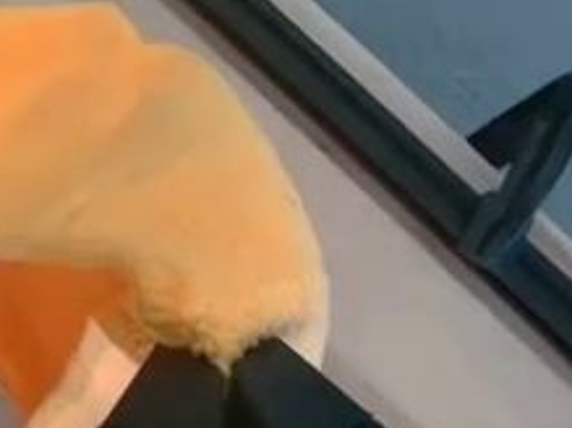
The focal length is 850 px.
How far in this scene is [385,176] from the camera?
1.297ft

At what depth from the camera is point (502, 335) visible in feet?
1.303

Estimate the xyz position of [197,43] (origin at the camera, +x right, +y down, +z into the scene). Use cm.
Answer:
(-4.2, -7.9, 39.2)

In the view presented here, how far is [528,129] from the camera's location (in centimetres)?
40.4

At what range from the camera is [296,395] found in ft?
0.272

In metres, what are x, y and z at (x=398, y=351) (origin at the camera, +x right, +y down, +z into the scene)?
(0.046, 0.059, 0.384)

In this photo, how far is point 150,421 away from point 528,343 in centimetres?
34.6

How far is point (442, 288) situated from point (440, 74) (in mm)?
1015

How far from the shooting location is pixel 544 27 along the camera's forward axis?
4.709ft

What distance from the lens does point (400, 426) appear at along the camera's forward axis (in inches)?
14.82

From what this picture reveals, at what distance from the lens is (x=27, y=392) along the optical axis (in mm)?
330

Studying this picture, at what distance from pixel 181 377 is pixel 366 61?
334 millimetres

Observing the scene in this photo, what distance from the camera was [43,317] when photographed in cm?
33.1

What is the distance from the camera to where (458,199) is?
39.2 centimetres

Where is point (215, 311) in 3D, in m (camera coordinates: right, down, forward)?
(-0.009, 0.012, 0.105)
